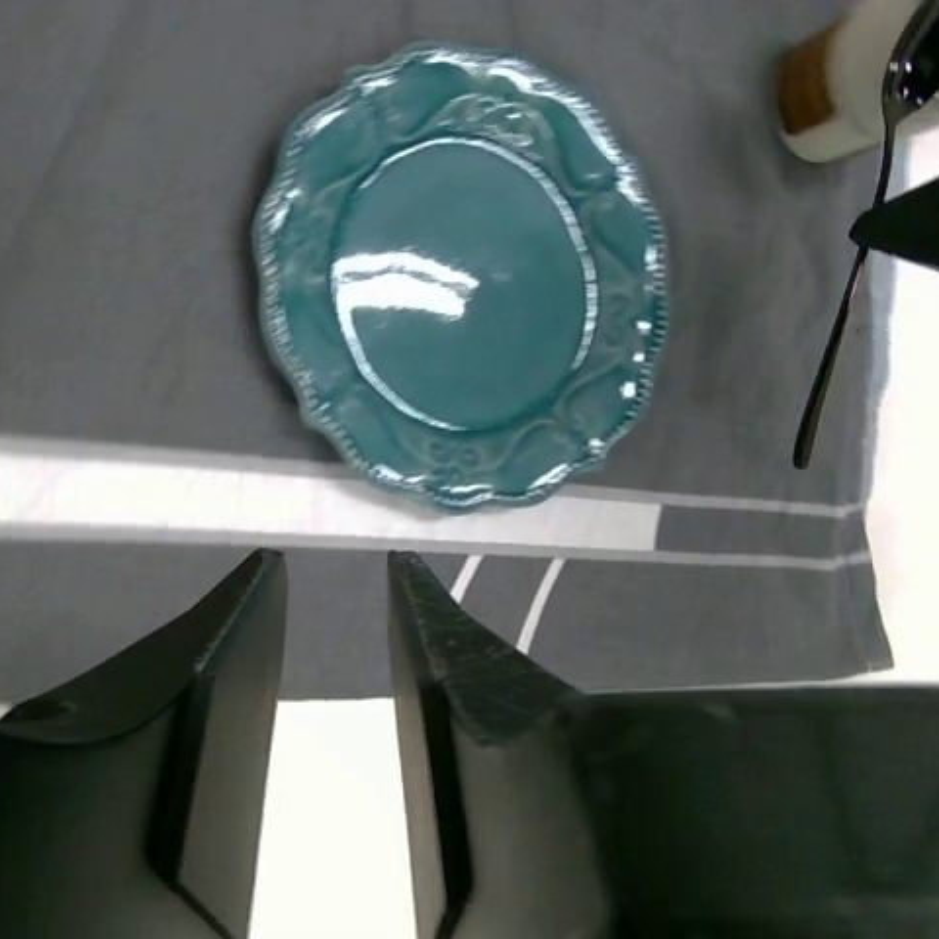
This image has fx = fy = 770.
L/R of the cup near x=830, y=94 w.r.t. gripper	right
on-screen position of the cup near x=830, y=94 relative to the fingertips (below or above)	above
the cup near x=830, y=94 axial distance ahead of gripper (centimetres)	31.6
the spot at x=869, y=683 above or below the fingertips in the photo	below
